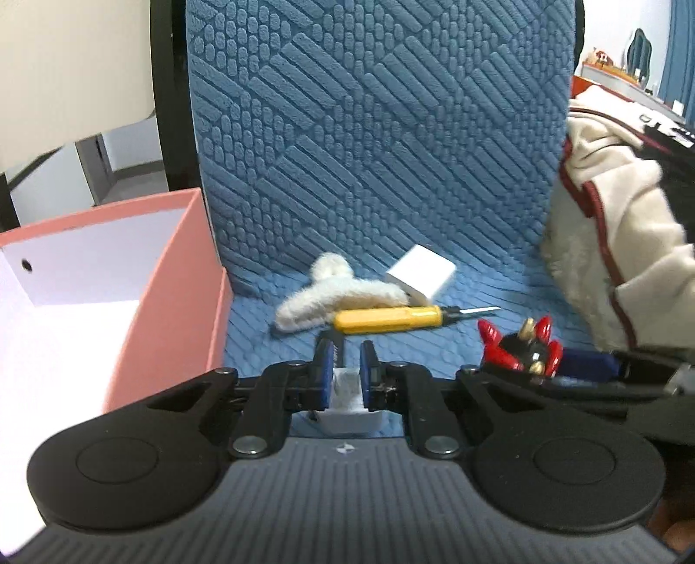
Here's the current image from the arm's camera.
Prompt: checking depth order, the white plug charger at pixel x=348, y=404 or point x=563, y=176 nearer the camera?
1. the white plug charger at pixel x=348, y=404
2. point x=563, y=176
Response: 1.

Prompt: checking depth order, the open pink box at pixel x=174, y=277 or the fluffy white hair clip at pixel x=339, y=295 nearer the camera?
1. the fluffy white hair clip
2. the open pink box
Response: 2.

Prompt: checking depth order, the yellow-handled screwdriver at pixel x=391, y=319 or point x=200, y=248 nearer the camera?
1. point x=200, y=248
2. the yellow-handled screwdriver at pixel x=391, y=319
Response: 1.

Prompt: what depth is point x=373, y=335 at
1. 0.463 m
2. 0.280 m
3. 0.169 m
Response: 2.

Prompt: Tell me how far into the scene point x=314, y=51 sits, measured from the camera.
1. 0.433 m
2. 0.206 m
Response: 2.

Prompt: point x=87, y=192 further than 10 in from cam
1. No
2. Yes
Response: 2.

